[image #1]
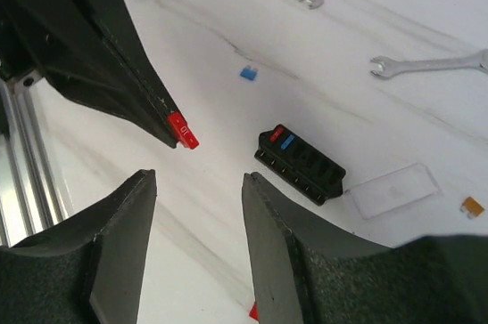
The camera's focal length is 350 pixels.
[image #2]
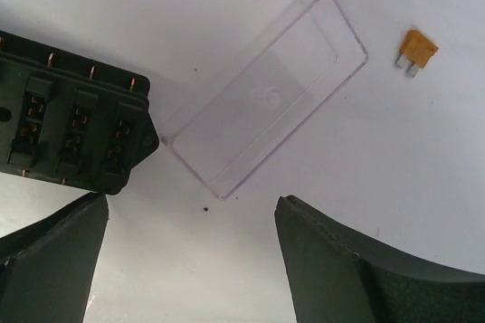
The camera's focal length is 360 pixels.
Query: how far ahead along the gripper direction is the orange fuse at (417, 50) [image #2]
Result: Close to 8.1 centimetres.
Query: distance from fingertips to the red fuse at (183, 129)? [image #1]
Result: About 2.7 centimetres straight-line.
